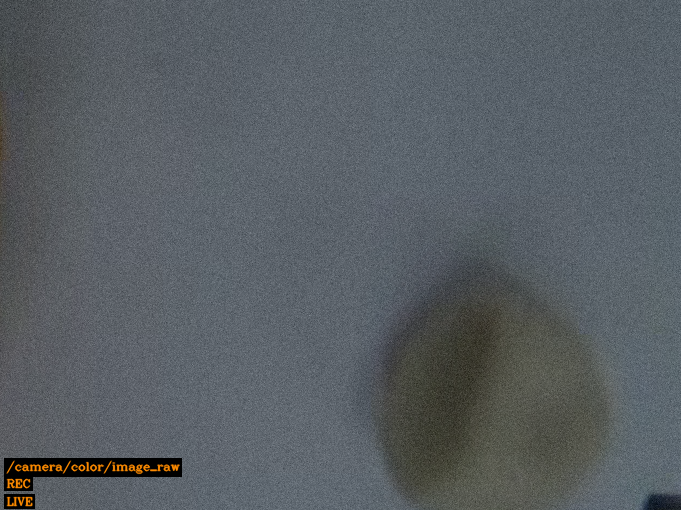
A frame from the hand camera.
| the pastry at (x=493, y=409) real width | 6 centimeters |
